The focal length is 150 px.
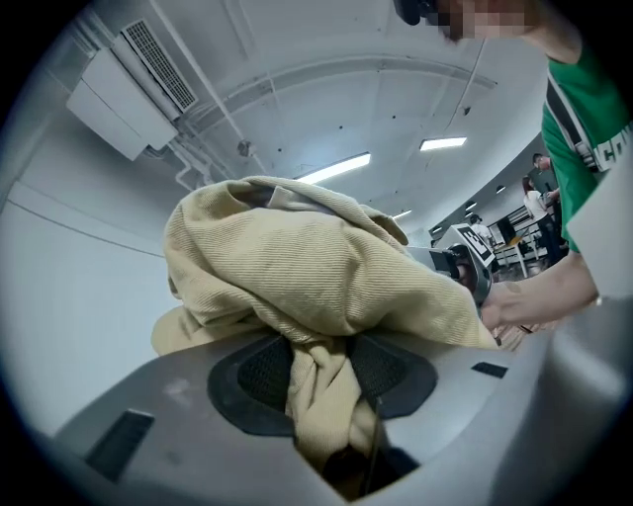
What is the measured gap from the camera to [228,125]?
4.462 ft

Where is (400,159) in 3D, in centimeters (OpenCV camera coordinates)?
(204.2, -234.1, 317.0)

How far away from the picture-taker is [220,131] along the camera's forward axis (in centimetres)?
138.4

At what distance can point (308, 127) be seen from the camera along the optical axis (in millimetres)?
1867

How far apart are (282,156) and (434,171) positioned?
3.931 metres

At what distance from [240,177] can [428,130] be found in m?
3.957

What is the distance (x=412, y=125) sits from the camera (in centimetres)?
214.6

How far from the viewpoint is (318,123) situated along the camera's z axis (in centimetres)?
183.8

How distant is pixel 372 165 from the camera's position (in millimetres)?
3181

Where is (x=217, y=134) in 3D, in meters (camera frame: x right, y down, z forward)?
(-1.308, -1.501, 1.399)

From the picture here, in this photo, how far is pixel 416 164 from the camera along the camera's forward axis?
130.94 inches

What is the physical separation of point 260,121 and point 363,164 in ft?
4.966

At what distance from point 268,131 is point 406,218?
5846 millimetres

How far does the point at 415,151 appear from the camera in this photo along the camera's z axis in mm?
2903

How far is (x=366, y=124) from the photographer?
6.693ft

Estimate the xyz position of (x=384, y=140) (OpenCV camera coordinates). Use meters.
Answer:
(1.316, -2.258, 2.488)
